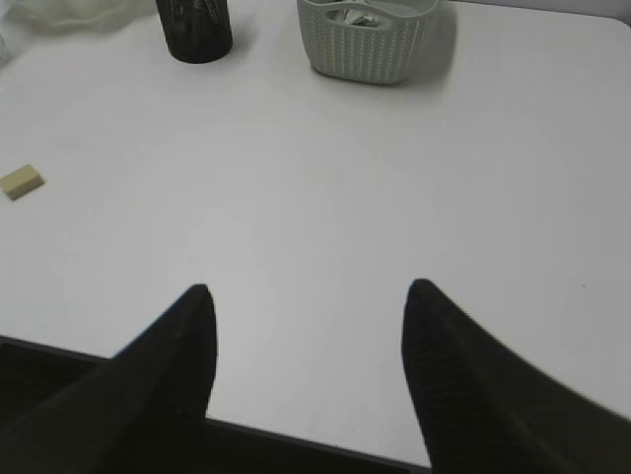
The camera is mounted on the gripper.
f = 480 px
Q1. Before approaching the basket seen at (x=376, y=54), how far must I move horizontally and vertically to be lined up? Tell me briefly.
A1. The move is 2.9 inches right and 0.8 inches up.

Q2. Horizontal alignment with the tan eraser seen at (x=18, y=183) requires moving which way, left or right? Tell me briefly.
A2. It's left for the tan eraser seen at (x=18, y=183).

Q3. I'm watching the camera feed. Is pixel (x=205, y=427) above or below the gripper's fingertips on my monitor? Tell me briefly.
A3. In the picture, pixel (x=205, y=427) is below the gripper's fingertips.

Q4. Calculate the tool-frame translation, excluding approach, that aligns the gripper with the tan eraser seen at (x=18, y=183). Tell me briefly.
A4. The gripper should go 10.0 inches left and 3.0 inches down.

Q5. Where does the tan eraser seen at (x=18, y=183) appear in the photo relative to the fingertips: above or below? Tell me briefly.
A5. In the photo, the tan eraser seen at (x=18, y=183) is above the fingertips.

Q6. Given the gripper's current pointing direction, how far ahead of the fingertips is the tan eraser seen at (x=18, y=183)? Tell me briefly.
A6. 12.2 inches ahead.

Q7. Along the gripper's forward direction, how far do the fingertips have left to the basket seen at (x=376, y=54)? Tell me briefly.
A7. Roughly 16.5 inches.

